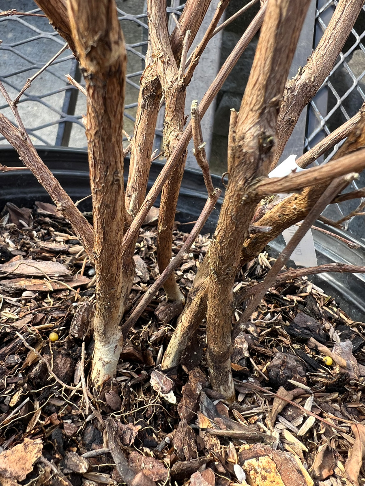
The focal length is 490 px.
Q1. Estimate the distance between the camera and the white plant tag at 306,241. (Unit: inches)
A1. 9.5

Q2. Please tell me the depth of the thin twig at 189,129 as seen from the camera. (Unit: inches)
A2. 7.8

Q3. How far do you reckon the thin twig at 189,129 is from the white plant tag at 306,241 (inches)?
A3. 3.3

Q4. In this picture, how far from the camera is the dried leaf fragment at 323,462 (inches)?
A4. 8.8

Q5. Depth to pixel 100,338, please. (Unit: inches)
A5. 9.1

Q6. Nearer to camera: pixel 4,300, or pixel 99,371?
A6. pixel 99,371

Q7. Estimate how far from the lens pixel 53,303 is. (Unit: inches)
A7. 11.0

